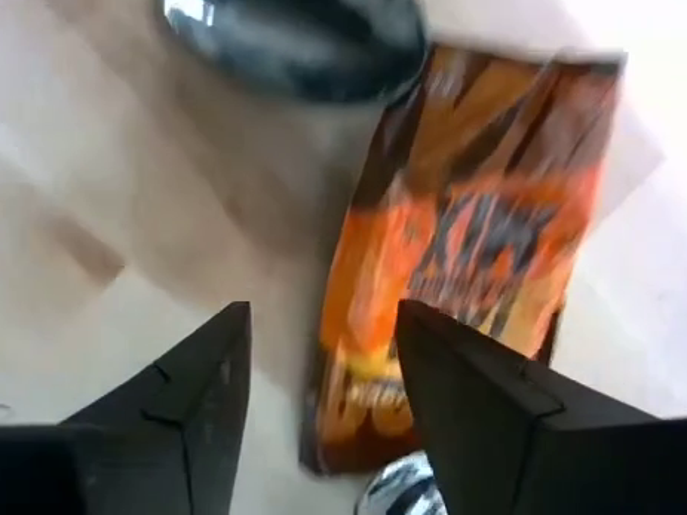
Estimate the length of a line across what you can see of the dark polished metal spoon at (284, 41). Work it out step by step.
Real size ≈ 5.6 cm
Endpoints: (184, 41), (425, 41)
Size in pixels = 425 - 184 = 241 px
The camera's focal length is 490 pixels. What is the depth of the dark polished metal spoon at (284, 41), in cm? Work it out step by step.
Depth = focal length * real size / size in pixels = 490 * 5.6 / 241 = 11.4 cm
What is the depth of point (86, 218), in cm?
12.3
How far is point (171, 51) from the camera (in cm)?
11.9
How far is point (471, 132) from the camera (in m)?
0.112
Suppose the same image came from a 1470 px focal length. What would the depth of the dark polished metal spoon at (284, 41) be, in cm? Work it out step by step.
Depth = focal length * real size / size in pixels = 1470 * 5.6 / 241 = 34.2 cm
